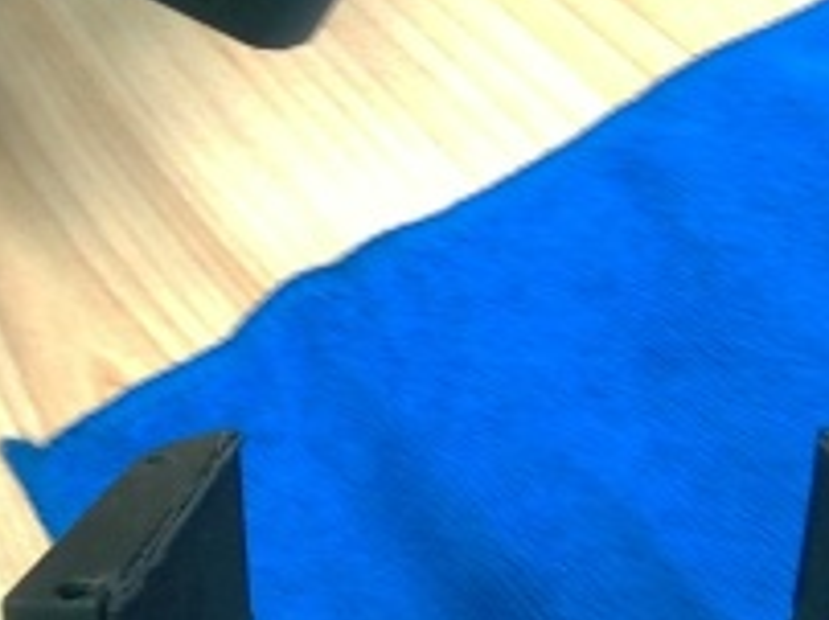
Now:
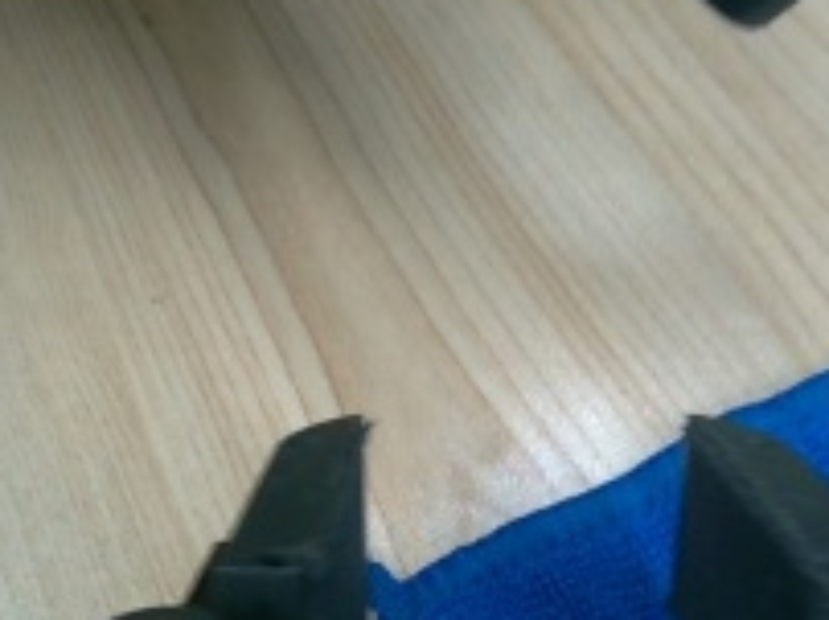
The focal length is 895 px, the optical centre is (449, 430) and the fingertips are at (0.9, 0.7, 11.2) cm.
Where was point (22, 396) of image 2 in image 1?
out of view
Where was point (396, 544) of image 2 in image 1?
[44, 424]
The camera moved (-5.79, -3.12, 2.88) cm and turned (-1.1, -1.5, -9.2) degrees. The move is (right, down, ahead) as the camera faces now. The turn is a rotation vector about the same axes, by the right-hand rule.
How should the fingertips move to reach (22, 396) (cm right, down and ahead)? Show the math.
Same point in image 1: out of view, so can't triangulate
Depth by eye: about 14.1 cm
Right of the camera = (x - centre x) * depth / focal length = (22 - 449) * 14.1 / 895 = -6.7 cm
Down from the camera = (y - centre y) * depth / focal length = (396 - 430) * 14.1 / 895 = -0.5 cm
Offset = (right, down, depth) - fingertips = (-6.7, -0.5, 14.1) - (0.9, 0.7, 11.2) = (-7.6, -1.2, 2.9) cm
If I closed now, would that point be between the fingertips? no
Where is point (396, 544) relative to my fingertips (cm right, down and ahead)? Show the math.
Same point in image 1: (44, 424)
Lens distortion: small
Without the rotation = (44, 424) rotated by (1.1, 1.5, 9.2) degrees = (79, 345)
Parallax in x = 79 - 396 = -317 px
Pixels from centre = 79 - 449 = -370 px
Depth = (focal length * move right - pixels from centre * move ahead) / parallax = (895 * (-5.79) - (-370) * 2.88) / (-317) = (-5182.05 - (-1065.6)) / (-317) = -4116.45 / (-317) = 13.0 cm
Right of the camera = (x - centre x) * depth / focal length = (396 - 449) * 13.0 / 895 = -0.8 cm
Down from the camera = (y - centre y) * depth / focal length = (544 - 430) * 13.0 / 895 = 1.7 cm
Offset = (right, down, depth) - fingertips = (-0.8, 1.7, 13.0) - (0.9, 0.7, 11.2) = (-1.7, 1.0, 1.8) cm
If I closed now, would that point be between the fingertips? maybe
